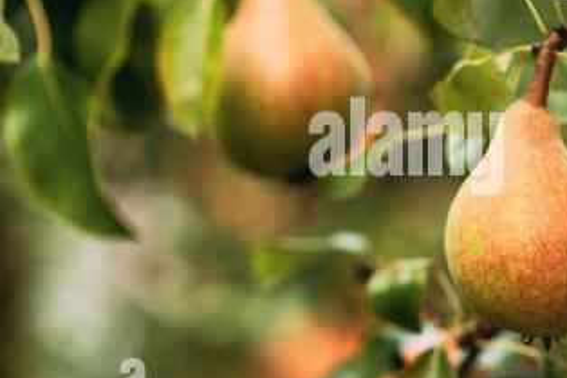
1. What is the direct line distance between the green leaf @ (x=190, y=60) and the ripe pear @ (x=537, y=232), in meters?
0.360 m
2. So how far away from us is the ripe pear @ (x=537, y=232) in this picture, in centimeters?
65.0 cm
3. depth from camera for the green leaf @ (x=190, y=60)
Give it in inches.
38.0 in
